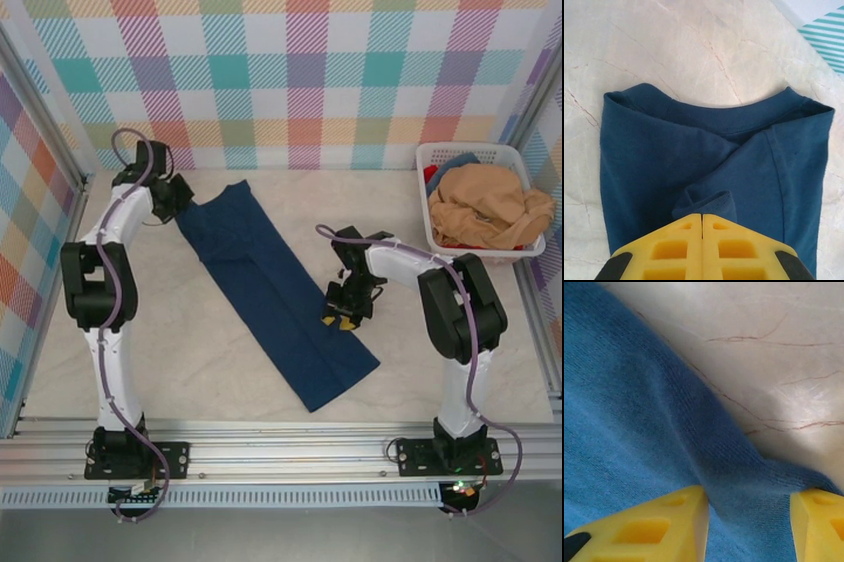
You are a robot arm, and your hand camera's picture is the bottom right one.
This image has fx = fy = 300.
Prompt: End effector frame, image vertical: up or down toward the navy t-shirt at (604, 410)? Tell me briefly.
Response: Up from the camera's view.

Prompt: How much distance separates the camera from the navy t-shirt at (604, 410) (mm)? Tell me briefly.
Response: It's about 77 mm away.

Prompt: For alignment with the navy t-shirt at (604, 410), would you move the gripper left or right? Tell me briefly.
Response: From what I can see, left.

